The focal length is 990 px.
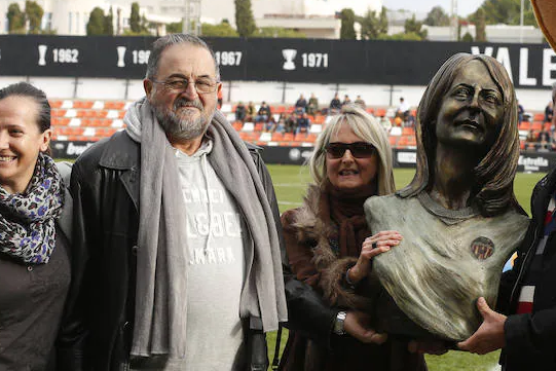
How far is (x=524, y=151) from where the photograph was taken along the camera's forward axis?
2708 centimetres

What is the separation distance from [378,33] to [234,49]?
78.1 feet

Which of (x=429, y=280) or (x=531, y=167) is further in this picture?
(x=531, y=167)

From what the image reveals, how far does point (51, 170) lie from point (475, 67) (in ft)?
4.22

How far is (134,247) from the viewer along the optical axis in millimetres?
2844

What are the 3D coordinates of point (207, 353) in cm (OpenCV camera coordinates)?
(-21, 49, 292)

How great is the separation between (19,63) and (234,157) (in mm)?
36797

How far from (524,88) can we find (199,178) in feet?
104

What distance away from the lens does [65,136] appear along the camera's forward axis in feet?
115

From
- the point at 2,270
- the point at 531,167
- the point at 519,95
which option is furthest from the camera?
the point at 519,95

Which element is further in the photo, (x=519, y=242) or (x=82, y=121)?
(x=82, y=121)

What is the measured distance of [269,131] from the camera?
112 feet

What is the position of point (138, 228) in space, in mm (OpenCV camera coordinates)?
(-396, 123, 2845)

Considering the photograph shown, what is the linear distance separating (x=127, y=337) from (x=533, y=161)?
2506 cm

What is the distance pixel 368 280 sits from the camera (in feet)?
9.90

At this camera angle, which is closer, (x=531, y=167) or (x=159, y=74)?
(x=159, y=74)

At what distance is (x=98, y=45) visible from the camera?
125 feet

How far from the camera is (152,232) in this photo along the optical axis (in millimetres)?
2802

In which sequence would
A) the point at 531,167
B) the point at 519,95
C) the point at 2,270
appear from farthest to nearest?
1. the point at 519,95
2. the point at 531,167
3. the point at 2,270

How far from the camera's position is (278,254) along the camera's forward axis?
3.10m

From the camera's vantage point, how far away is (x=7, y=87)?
3036 millimetres

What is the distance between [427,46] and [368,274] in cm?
3243

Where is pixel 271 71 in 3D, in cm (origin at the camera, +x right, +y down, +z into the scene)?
(-22, -417, 3657)
